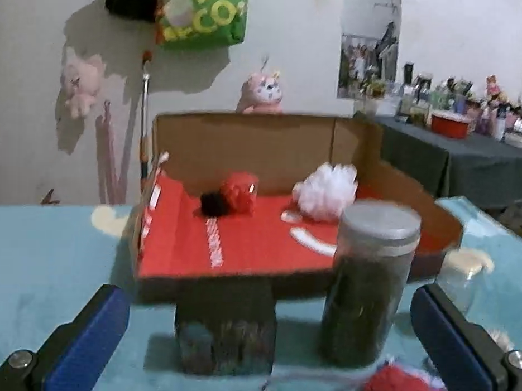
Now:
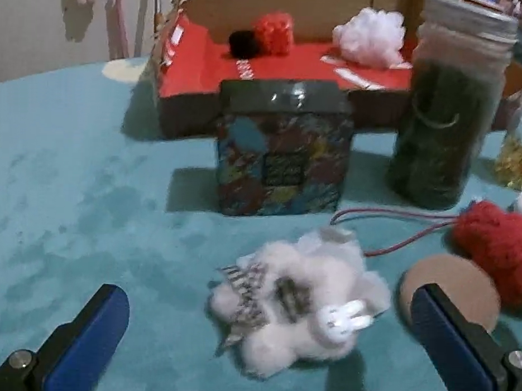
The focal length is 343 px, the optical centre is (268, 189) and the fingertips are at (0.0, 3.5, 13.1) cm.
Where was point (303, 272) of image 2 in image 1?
out of view
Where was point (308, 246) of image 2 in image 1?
out of view
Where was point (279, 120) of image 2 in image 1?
[220, 323]
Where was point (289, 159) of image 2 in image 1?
[229, 347]
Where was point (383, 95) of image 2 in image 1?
[318, 273]
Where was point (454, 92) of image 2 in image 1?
[362, 287]
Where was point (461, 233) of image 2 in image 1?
out of view
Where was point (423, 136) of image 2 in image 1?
[336, 322]
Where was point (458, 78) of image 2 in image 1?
[367, 275]
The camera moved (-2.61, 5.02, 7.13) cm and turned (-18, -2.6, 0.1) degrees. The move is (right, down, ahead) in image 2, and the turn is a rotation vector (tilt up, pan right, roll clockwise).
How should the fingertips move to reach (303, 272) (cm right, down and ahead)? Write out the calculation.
In image 1: out of view, so can't triangulate
Estimated depth ≈ 13.8 cm
Right of the camera = (x - centre x) · depth / focal length = (303 - 268) · 13.8 / 343 = 1.4 cm
Down from the camera = (y - centre y) · depth / focal length = (272 - 189) · 13.8 / 343 = 3.3 cm
From the fingertips = (right, down, depth) - fingertips = (1.4, 3.3, 13.8) - (0.0, 3.5, 13.1) = (1.4, -0.2, 0.7) cm
Between the fingers? maybe
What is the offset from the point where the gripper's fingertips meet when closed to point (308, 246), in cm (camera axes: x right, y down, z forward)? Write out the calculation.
In image 1: out of view, so can't triangulate
Estimated depth ≈ 16.4 cm
Right of the camera = (x - centre x) · depth / focal length = (308 - 268) · 16.4 / 343 = 1.9 cm
Down from the camera = (y - centre y) · depth / focal length = (246 - 189) · 16.4 / 343 = 2.7 cm
From the fingertips = (right, down, depth) - fingertips = (1.9, 2.7, 16.4) - (0.0, 3.5, 13.1) = (1.9, -0.8, 3.3) cm
Between the fingers? no
